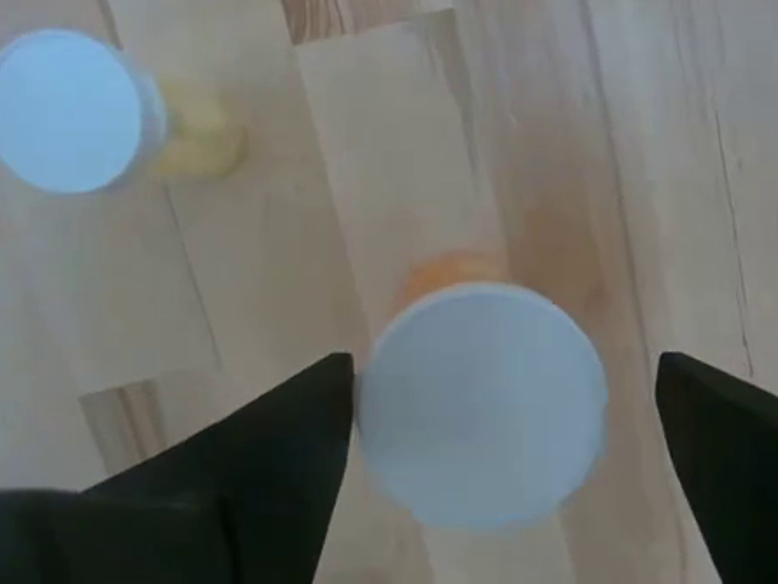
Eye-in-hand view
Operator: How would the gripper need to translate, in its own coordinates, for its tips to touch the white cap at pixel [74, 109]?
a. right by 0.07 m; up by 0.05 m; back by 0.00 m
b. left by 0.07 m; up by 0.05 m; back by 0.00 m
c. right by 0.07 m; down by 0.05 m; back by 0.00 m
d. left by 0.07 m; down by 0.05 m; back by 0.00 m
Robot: b
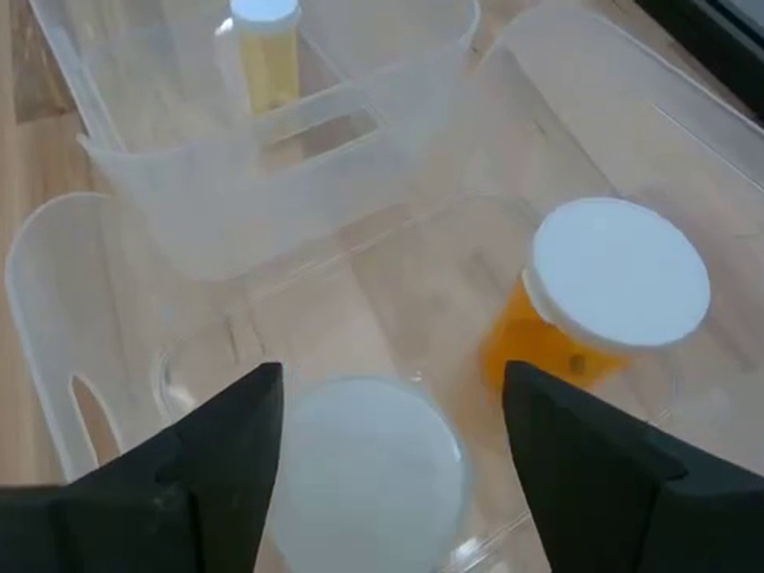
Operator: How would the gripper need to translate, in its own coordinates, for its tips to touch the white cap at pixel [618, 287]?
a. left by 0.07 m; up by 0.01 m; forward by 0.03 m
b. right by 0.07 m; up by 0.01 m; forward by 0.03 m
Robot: b
